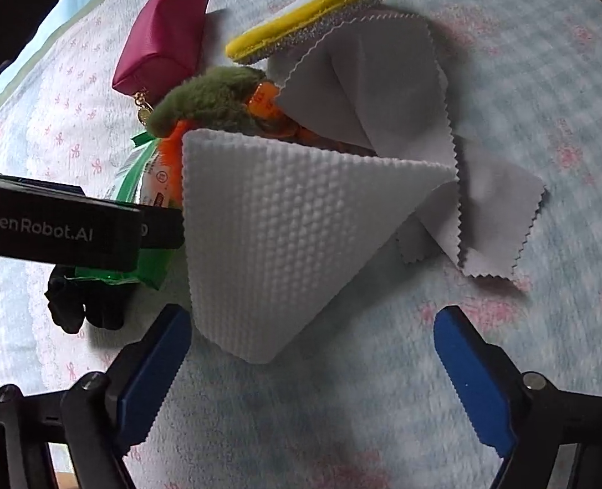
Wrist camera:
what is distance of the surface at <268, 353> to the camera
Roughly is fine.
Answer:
0.15 m
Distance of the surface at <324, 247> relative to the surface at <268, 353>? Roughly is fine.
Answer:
0.06 m
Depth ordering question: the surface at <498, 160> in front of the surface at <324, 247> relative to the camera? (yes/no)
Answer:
no
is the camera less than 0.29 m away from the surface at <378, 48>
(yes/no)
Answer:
yes
